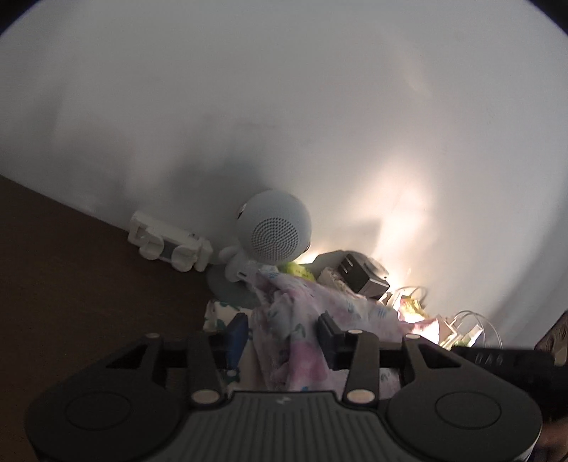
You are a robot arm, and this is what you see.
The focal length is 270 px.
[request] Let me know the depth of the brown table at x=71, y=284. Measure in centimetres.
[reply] 16.5
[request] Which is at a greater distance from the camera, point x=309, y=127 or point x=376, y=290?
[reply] point x=376, y=290
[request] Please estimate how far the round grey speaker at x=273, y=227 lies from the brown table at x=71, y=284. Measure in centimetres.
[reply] 19.6
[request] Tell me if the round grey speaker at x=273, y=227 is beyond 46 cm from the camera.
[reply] no
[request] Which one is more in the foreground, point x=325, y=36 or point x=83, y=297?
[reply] point x=83, y=297
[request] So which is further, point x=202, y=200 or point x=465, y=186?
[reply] point x=465, y=186
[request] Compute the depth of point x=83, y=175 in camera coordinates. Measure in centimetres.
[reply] 23.4
